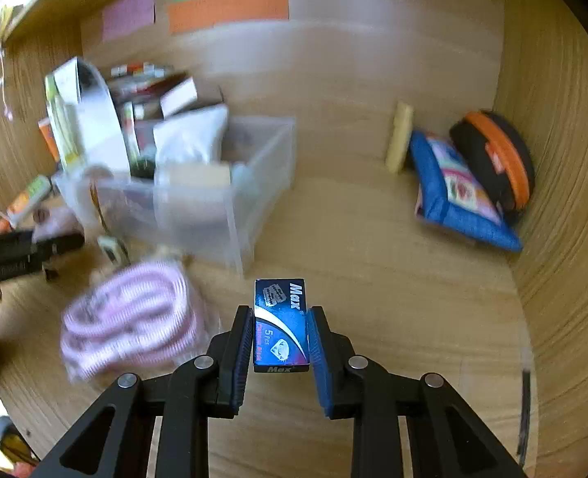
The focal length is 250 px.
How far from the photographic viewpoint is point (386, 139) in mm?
356

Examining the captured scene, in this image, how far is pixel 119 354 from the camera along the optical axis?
123 millimetres

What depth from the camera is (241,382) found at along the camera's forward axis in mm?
71

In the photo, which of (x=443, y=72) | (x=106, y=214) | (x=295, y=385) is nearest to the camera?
(x=295, y=385)

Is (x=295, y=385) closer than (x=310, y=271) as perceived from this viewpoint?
Yes

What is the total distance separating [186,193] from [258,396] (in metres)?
0.137

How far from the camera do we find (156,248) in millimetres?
216

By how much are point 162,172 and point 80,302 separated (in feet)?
0.423

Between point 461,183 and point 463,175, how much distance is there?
0.057 ft

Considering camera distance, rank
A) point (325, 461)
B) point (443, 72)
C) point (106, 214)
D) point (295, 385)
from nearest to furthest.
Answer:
point (325, 461) → point (295, 385) → point (106, 214) → point (443, 72)

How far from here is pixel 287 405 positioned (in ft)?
0.421

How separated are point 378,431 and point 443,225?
210 millimetres

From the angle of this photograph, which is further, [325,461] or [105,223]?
[105,223]

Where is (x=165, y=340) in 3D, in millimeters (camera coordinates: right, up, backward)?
(-79, -63, -134)

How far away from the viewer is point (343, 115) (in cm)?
34.9

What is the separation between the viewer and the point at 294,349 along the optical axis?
0.106 metres

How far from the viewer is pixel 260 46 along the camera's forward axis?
297mm

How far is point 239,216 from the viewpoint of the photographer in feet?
0.547

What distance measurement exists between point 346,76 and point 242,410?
40.0cm

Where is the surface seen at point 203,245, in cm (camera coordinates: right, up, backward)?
(-7.2, -0.5, -19.3)

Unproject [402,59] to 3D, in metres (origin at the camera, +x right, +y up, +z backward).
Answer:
(0.157, 0.253, -0.267)

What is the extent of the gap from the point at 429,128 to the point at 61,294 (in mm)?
516

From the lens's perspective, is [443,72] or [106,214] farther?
[443,72]
